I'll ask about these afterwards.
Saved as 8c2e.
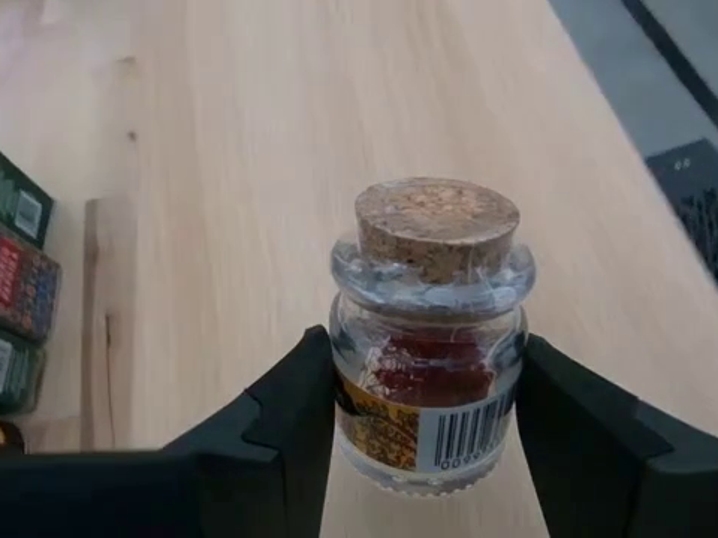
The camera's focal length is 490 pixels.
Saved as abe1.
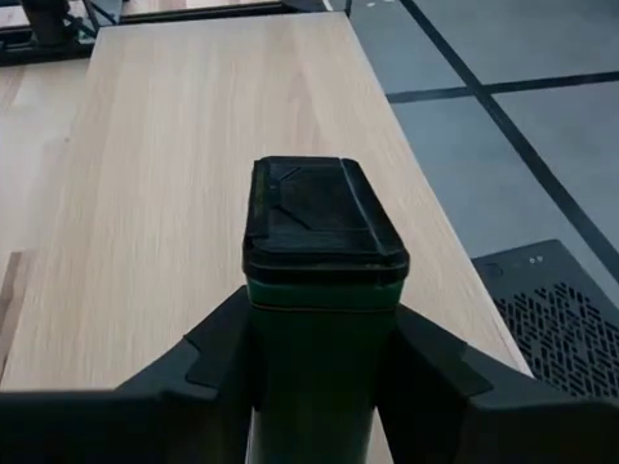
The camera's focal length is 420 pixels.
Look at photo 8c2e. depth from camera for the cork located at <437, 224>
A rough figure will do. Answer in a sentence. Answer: The camera is 81 mm from the cork located at <437, 224>.
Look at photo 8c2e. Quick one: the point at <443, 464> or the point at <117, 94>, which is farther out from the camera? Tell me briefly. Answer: The point at <117, 94>.
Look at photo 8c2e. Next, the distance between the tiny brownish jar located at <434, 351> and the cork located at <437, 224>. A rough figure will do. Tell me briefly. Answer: Close to 22 mm.
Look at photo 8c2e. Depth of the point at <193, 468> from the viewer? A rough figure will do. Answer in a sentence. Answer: I'd say 38 mm.
